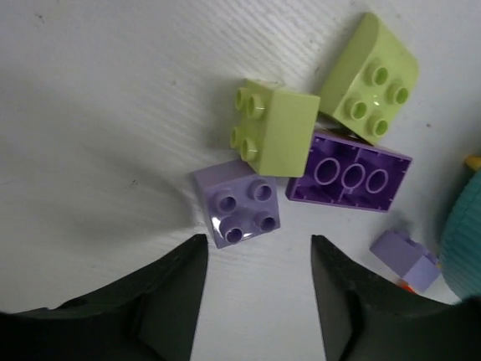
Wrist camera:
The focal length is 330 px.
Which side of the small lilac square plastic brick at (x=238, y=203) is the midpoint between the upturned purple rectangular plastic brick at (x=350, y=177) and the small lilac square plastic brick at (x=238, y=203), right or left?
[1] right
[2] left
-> 1
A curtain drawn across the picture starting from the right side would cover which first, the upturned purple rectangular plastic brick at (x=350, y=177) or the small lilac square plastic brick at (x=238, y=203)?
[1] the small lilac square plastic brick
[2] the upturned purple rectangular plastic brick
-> 2
